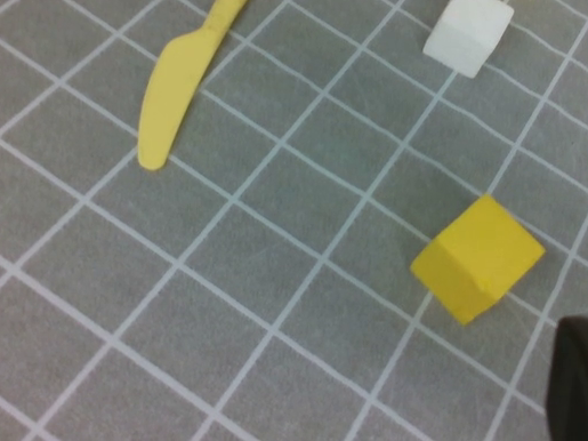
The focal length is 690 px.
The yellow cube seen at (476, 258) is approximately 46mm in width.
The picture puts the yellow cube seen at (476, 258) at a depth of 279mm.
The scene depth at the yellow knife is 333mm.
